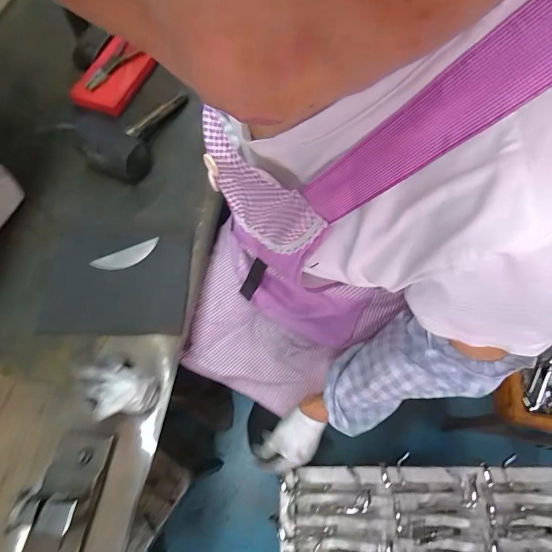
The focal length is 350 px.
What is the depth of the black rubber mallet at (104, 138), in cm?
63.9
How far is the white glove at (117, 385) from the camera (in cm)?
44.2
